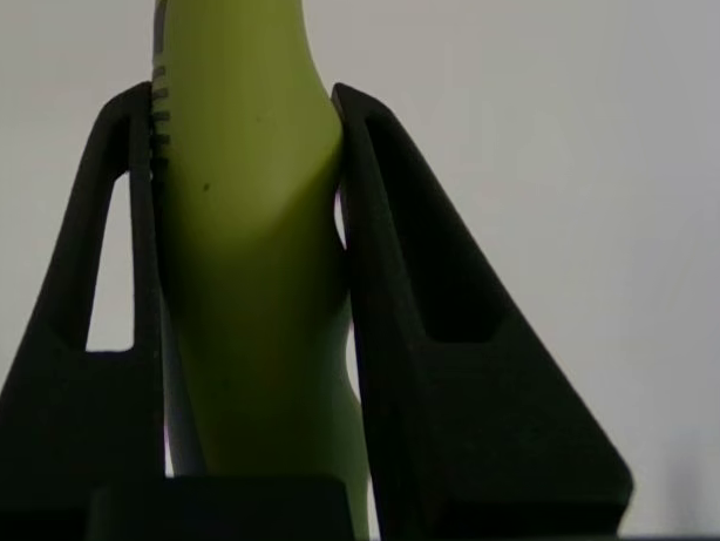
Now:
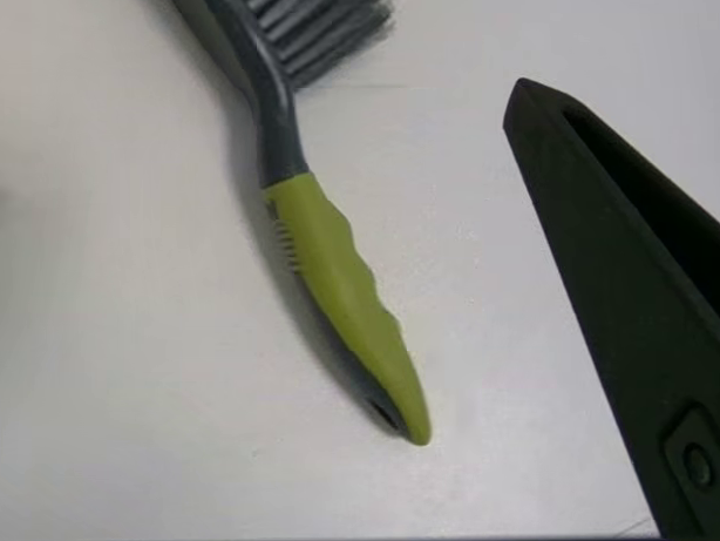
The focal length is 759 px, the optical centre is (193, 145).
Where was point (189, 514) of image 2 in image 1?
out of view
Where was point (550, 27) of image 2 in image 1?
[519, 158]
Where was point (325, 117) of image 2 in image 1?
hidden
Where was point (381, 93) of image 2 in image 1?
hidden
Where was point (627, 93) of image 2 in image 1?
[564, 250]
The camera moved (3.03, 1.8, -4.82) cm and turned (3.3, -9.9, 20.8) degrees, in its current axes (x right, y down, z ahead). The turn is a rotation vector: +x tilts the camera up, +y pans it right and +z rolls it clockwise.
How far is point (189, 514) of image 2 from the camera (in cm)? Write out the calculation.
In image 1: out of view, so can't triangulate
Depth ~ 29.9 cm
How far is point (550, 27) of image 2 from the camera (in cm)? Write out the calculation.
In image 1: (519, 158)
Lens distortion: small
With the camera's turn undone = (519, 158) rotated by (-3.3, 9.9, -20.8) degrees = (674, 51)
Shift in x = 674 - 550 = 124 px
Pixels from centre = 674 - 193 = 481 px
Depth = (focal length * move right - pixels from centre * move ahead) / shift = (759 * 3.03 - 481 * (-4.82)) / 124 = (2299.77 - (-2318.42)) / 124 = 4618.19 / 124 = 37.2 cm
